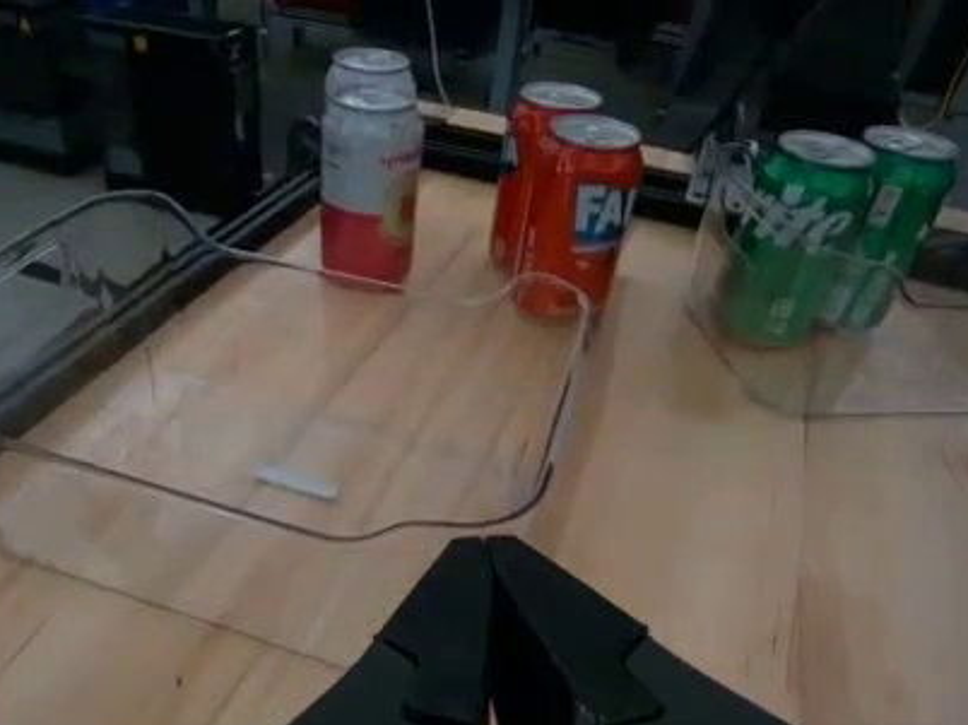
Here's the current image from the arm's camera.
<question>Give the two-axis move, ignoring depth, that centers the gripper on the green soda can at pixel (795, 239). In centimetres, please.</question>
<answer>21.6 centimetres to the right; 1.1 centimetres up.</answer>
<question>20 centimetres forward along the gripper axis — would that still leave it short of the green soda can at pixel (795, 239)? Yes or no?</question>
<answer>Yes.</answer>
